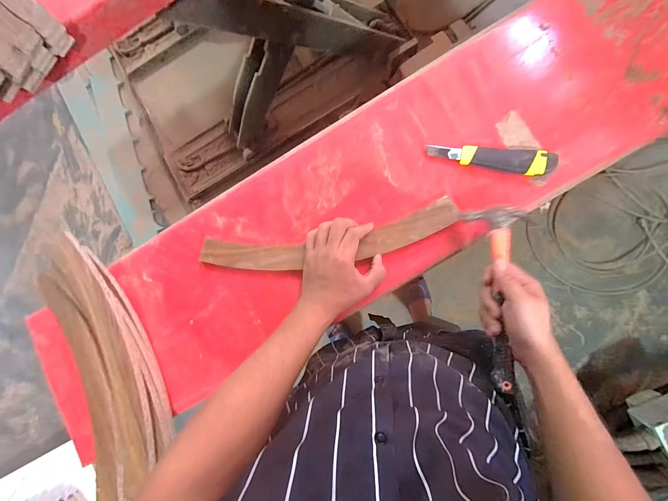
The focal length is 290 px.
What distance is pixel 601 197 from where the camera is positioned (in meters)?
1.283

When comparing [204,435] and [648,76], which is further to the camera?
[648,76]

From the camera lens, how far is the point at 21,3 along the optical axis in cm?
54.8

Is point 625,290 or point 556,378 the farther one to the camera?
point 625,290

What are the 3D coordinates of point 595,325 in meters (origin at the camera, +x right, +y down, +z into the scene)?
(1.144, 0.327, 1.285)

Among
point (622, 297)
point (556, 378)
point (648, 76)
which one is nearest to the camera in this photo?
point (556, 378)

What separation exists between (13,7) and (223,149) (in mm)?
1086

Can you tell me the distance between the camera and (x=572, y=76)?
0.484 meters

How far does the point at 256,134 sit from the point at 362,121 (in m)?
1.105

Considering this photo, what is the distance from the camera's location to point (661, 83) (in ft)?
1.492

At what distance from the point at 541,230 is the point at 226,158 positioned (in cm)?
157.3

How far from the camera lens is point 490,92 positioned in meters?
0.494

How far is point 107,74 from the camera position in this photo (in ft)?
5.437

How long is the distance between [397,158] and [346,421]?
40.3cm

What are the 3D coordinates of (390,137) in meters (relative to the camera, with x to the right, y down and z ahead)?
(0.097, -0.196, 0.506)

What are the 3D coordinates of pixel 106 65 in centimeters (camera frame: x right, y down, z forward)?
(-127.9, -103.8, 164.4)

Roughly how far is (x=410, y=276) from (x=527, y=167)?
0.814 ft

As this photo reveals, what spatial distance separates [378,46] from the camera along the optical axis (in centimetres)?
130.1

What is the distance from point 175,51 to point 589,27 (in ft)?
6.370

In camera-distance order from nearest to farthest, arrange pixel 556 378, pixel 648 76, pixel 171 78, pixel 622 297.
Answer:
pixel 556 378 < pixel 648 76 < pixel 622 297 < pixel 171 78

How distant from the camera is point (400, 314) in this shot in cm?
138.8

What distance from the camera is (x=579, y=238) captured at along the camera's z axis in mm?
1308

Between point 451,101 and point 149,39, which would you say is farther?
point 149,39
